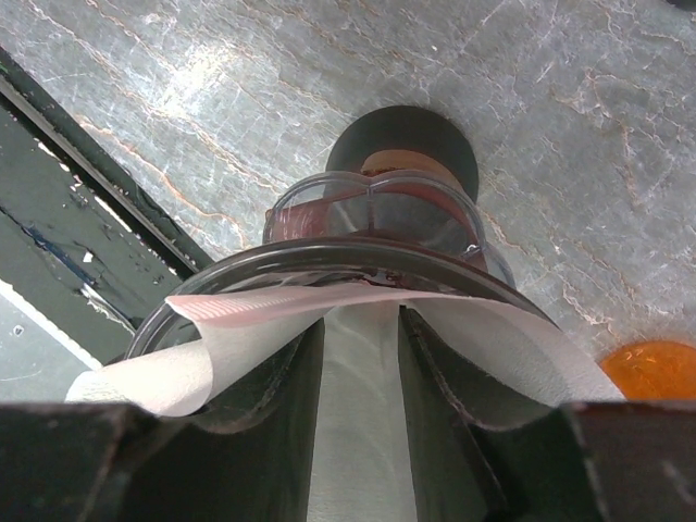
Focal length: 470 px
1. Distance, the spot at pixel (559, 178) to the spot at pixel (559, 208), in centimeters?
Approximately 1.8 cm.
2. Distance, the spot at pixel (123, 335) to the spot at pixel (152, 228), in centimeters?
Approximately 9.4 cm.
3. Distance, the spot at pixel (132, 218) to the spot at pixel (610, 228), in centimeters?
Approximately 31.2 cm.
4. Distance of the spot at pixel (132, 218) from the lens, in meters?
0.327 m or so.
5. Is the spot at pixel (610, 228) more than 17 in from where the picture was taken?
No.
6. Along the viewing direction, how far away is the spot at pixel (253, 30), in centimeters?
That's 26.2 cm.
